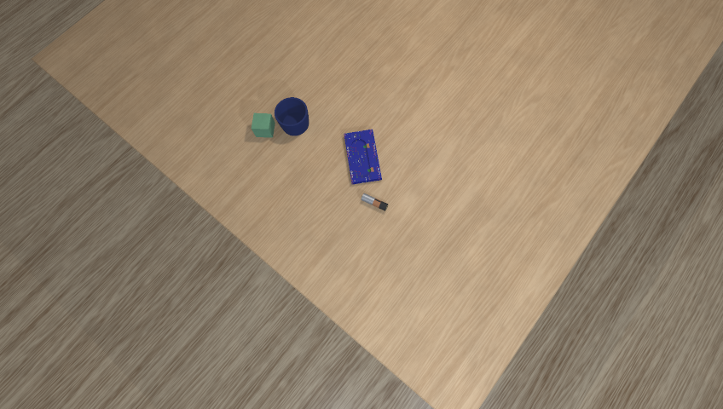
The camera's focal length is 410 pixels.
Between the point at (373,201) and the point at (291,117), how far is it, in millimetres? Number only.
250
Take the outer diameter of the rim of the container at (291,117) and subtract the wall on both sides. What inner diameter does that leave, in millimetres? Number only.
57
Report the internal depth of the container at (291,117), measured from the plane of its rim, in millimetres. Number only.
43
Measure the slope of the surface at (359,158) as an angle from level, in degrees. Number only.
1
